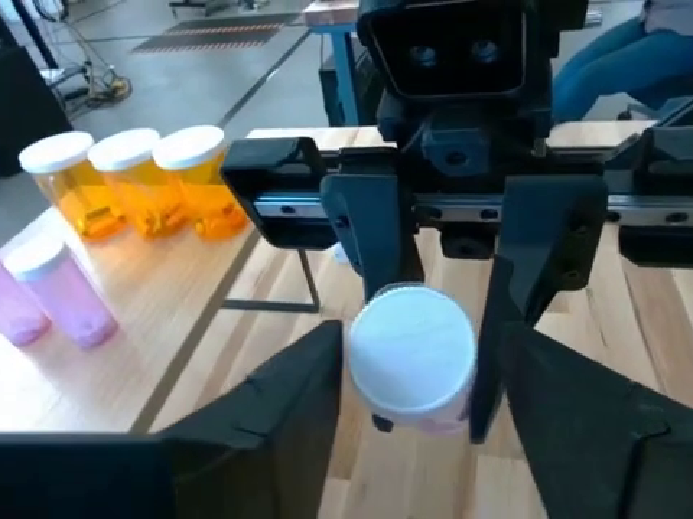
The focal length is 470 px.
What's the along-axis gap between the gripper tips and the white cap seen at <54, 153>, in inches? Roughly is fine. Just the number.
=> 8
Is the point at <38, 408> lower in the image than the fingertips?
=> yes
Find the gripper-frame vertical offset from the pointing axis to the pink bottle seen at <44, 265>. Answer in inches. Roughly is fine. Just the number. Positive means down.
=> 1
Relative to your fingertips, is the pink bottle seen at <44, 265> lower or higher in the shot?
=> higher
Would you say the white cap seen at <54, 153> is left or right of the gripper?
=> left
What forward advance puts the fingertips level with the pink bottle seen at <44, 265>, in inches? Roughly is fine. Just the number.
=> 5
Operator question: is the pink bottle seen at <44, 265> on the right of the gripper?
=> no
